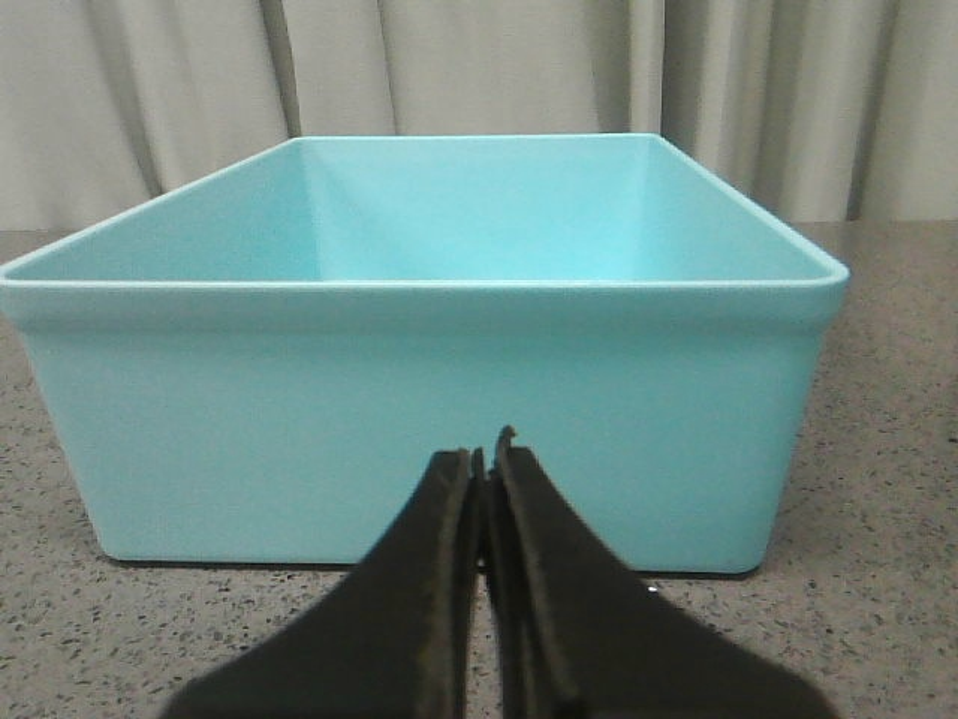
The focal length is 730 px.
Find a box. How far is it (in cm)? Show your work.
Location: (258, 348)
Edges: (24, 340), (816, 356)
Size in the image = √((816 - 24)² + (356 - 340)²) = 792 px
Physical size ≈ 22.0 cm
Depth = focal length · physical size / size in the image = 730 · 22.0 / 792 = 20.3 cm
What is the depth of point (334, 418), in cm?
21.4
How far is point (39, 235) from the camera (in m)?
0.677
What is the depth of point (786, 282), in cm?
18.8
